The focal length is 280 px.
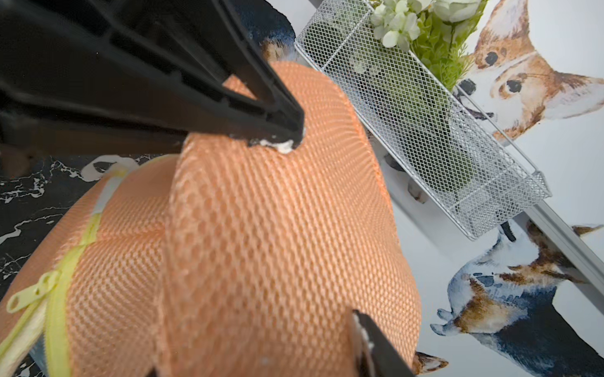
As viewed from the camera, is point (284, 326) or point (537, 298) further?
point (537, 298)

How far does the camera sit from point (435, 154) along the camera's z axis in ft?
1.383

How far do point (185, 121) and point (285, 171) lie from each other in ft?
0.114

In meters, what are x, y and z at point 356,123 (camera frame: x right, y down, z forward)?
(0.029, -0.034, 0.153)

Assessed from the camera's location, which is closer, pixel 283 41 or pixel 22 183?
pixel 22 183

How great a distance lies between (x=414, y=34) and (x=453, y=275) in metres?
0.450

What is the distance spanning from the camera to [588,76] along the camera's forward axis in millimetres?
435

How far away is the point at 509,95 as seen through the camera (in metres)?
0.471

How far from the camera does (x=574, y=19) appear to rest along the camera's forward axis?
1.374 ft

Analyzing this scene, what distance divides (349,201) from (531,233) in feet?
1.838

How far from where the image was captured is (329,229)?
0.315 feet

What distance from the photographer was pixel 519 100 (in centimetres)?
46.9

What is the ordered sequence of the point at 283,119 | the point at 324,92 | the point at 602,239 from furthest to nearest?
1. the point at 602,239
2. the point at 324,92
3. the point at 283,119

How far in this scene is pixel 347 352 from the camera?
0.087 m

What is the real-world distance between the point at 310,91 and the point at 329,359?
0.343 feet

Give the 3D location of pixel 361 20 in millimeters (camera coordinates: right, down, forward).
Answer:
(80, -219, 378)

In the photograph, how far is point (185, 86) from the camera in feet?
0.237

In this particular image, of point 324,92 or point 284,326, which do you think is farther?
point 324,92

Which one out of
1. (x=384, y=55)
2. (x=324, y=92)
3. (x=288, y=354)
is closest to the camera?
(x=288, y=354)

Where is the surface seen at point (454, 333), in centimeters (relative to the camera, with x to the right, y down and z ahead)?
(31.7, 28.1, 62.5)

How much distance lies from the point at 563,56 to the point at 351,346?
0.564m

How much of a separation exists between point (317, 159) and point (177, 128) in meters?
0.053

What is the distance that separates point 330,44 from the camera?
40.2 centimetres
